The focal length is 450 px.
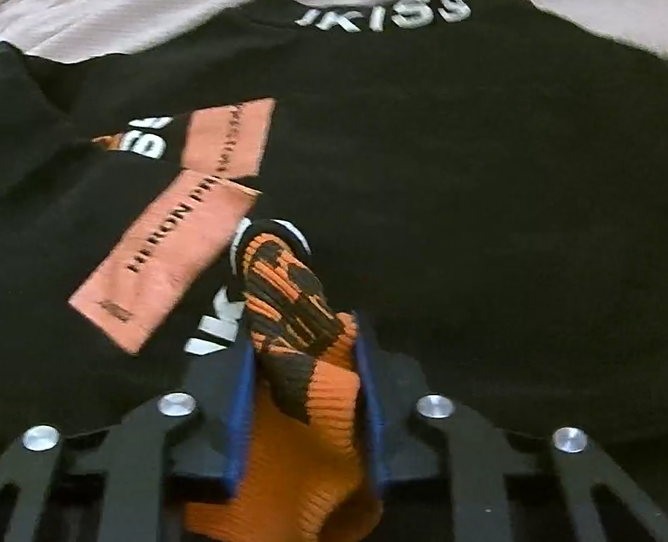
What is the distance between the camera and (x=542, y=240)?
133mm

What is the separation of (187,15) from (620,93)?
0.270 m

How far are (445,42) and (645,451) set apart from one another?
185 mm

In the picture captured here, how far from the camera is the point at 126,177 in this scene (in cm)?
16.7

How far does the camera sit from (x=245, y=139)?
183 mm

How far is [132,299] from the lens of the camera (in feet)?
0.448

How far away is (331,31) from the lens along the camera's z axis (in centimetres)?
20.7

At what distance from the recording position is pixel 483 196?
14.5 centimetres

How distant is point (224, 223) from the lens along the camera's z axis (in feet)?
0.484

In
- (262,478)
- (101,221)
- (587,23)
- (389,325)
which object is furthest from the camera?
(587,23)

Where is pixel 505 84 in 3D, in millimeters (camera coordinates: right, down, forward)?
(73, -75, 167)

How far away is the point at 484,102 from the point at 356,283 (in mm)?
92

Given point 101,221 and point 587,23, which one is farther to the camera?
point 587,23

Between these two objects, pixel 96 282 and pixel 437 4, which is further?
pixel 437 4

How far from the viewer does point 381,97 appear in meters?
0.176

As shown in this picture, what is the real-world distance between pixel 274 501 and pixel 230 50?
0.216m

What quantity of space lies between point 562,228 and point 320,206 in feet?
0.271

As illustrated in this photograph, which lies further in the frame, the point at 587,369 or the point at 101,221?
the point at 101,221

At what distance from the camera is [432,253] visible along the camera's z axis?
139 mm

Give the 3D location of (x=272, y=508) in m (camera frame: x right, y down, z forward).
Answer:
(-0.013, 0.055, 0.092)

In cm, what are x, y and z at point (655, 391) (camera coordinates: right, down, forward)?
(9.3, 3.8, 10.3)

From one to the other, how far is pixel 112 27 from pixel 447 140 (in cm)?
29.0

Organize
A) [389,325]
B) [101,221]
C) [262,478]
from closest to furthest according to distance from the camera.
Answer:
[262,478] < [389,325] < [101,221]
